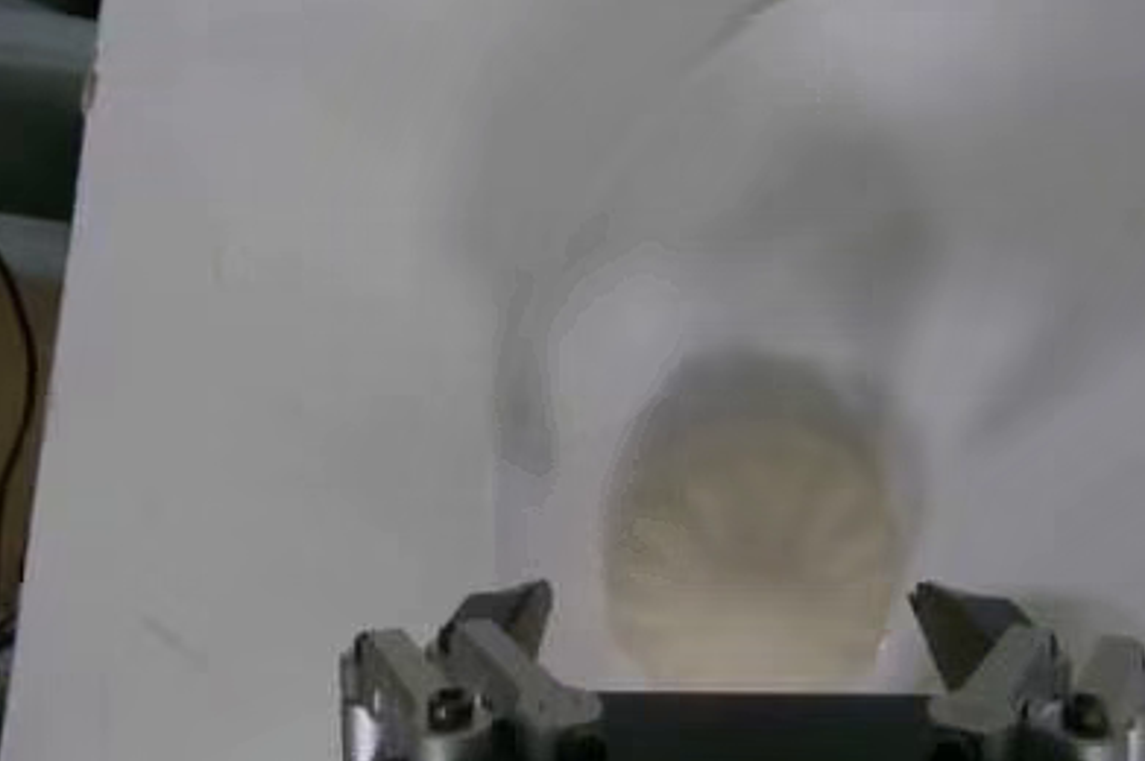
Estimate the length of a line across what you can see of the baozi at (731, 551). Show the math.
True size ~ 8.5 cm
Edges: (604, 551), (900, 551)
Size in the image = 900 - 604 = 296 px
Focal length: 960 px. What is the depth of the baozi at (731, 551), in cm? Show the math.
Distance = focal length * true size / size in the image = 960 * 8.5 / 296 = 27.6 cm
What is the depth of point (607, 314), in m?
0.27
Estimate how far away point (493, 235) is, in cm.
28.2
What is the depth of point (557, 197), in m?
0.28
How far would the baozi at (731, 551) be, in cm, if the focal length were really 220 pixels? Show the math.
Distance = focal length * true size / size in the image = 220 * 8.5 / 296 = 6.3 cm
